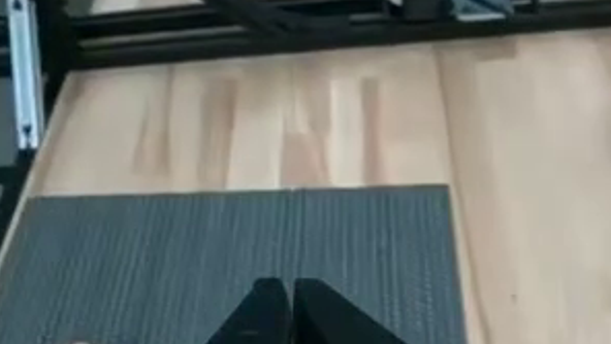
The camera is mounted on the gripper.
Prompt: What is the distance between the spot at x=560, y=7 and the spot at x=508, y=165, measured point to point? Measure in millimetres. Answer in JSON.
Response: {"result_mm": 197}

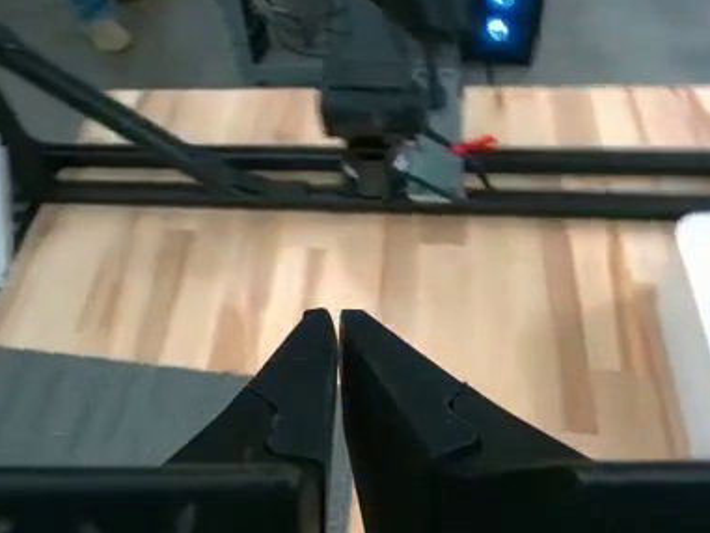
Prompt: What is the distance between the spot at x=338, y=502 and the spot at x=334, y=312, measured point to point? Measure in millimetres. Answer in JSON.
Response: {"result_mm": 159}

